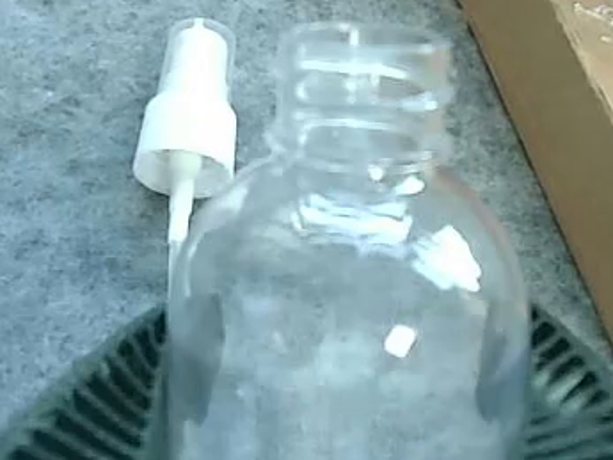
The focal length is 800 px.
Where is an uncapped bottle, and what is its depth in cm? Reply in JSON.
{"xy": [345, 320], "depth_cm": 10.7}
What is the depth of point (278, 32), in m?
0.223
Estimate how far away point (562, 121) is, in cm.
19.5
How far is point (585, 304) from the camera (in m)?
0.196
